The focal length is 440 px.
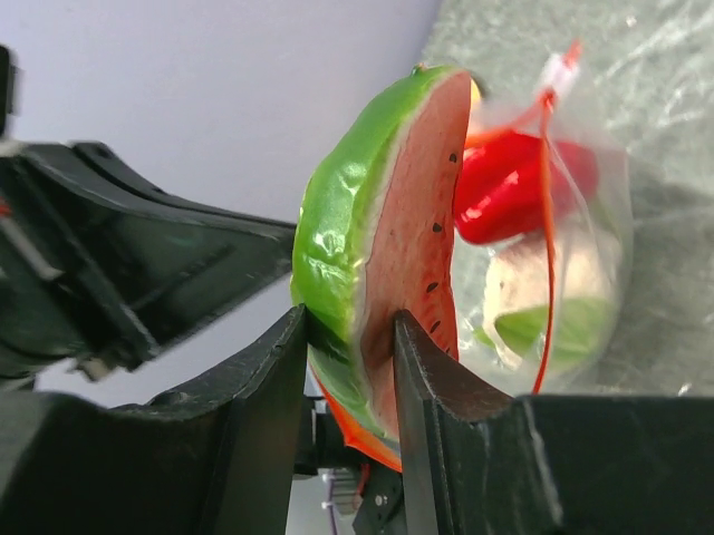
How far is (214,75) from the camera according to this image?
572 millimetres

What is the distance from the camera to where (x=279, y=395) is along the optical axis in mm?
101

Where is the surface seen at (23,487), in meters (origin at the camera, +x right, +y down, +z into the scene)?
(-0.025, 0.016, 0.032)

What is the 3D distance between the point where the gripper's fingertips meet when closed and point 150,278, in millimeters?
97

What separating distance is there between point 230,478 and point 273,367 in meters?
0.031

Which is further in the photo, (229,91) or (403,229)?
(229,91)

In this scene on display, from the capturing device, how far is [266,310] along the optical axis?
74.8 cm

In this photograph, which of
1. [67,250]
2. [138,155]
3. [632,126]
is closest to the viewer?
[67,250]

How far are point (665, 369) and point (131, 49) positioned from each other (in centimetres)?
63.1

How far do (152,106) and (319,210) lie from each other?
53.7cm

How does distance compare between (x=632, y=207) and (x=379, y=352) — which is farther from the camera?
(x=632, y=207)

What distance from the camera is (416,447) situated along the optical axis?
0.084m

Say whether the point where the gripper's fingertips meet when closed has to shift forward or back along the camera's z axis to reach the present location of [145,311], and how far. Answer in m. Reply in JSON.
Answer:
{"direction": "forward", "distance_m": 0.036}

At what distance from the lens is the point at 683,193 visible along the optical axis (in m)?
0.288

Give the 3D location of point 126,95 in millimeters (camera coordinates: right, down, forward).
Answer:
(-300, -213, 544)

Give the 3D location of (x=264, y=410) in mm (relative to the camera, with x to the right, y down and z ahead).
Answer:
(-20, 29, 88)

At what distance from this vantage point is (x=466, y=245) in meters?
0.459

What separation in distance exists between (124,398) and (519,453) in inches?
31.58

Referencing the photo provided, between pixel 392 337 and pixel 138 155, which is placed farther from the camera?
pixel 138 155

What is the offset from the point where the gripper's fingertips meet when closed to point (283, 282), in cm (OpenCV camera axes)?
(-13.2, 1.1, 58.8)

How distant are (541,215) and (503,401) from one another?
21.7 cm

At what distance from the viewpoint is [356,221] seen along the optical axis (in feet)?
0.400

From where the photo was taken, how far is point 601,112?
1.161ft

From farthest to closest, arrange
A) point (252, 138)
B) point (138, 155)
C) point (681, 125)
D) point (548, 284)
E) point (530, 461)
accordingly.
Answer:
point (252, 138)
point (138, 155)
point (681, 125)
point (548, 284)
point (530, 461)

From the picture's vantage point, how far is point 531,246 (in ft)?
0.946

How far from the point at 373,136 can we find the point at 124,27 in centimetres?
54.4

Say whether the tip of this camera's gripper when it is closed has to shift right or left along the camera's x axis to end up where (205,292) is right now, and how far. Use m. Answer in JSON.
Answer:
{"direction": "left", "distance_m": 0.065}
